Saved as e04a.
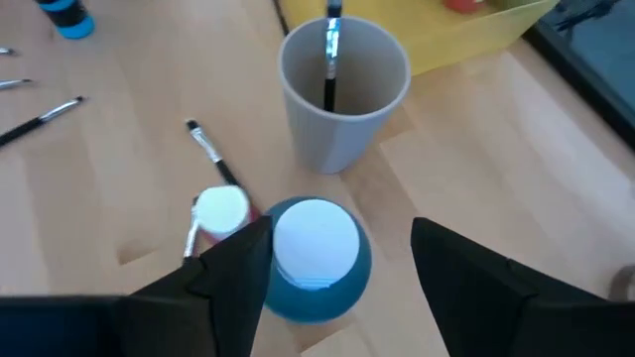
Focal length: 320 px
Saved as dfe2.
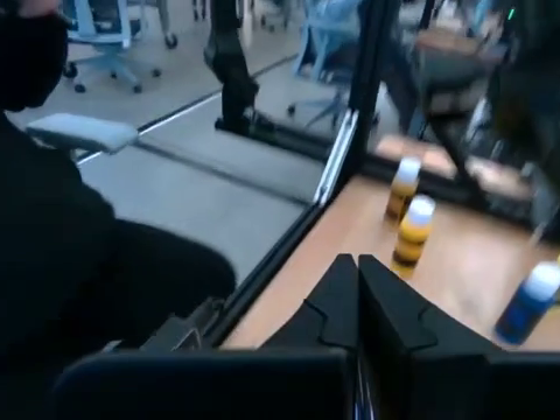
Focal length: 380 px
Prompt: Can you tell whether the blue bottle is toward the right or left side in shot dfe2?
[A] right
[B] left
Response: A

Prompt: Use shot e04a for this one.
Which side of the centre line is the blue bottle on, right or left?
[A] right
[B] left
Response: B

